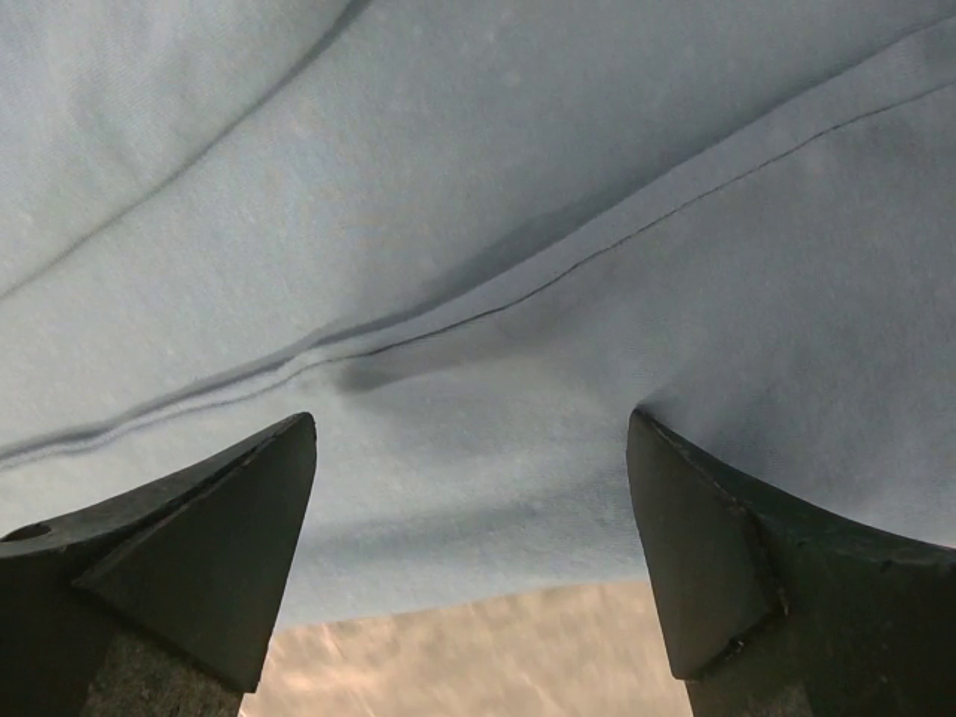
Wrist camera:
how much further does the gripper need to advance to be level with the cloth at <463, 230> About 1.0 in along the axis.
